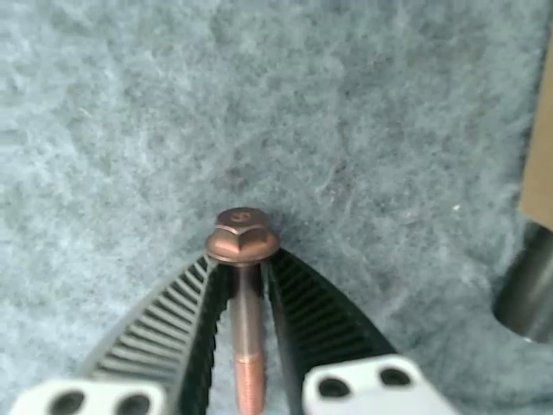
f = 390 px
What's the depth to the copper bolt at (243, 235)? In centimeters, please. Its depth is about 10.4 cm.
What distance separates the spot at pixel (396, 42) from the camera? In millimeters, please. About 103 mm.
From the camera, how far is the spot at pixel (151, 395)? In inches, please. 2.7 in.
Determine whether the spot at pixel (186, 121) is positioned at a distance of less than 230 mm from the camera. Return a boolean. True
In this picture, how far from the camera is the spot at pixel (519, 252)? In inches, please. Around 4.7 in.
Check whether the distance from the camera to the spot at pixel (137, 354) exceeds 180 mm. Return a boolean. False
